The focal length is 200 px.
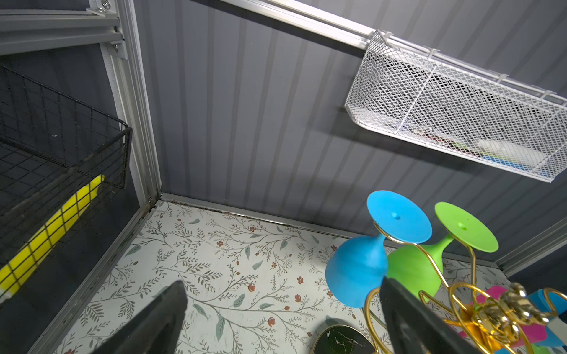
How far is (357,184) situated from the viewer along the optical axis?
55.0cm

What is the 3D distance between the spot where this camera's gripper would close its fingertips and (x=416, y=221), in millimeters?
216

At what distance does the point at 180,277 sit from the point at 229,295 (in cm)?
10.9

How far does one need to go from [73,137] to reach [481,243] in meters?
0.611

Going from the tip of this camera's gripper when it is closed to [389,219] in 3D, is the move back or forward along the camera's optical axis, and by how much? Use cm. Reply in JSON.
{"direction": "forward", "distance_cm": 14.2}

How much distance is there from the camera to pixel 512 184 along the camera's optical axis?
1.726 feet

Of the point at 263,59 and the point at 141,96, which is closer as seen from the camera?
the point at 263,59

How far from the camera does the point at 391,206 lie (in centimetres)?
25.4

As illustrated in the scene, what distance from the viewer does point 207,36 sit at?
36.6 centimetres

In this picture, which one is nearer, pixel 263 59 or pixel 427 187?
pixel 263 59

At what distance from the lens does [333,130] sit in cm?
46.1

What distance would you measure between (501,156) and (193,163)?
66.3 cm

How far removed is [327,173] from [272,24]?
33.5 cm

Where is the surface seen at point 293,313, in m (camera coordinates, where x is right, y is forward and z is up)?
(0.021, 0.420, -0.270)

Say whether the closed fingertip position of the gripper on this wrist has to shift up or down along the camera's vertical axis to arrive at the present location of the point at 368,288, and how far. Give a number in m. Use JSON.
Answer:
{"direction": "down", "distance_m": 0.097}

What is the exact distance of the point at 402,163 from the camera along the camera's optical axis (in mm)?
504

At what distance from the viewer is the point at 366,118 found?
0.311m

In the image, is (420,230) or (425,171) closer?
(420,230)

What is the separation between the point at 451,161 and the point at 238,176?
0.549 metres

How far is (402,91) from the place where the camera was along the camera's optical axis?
284 millimetres

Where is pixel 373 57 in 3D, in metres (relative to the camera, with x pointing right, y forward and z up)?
(0.144, 0.319, 0.180)

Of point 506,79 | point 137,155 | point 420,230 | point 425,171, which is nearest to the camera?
point 420,230

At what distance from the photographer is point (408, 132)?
321 mm

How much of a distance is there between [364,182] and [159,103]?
1.751 feet

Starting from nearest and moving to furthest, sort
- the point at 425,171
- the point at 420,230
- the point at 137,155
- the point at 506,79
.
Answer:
the point at 420,230
the point at 506,79
the point at 137,155
the point at 425,171

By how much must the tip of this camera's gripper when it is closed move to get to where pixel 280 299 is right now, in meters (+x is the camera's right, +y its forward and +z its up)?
(-0.006, 0.340, -0.200)

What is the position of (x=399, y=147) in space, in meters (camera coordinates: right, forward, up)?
(0.280, 0.480, 0.066)
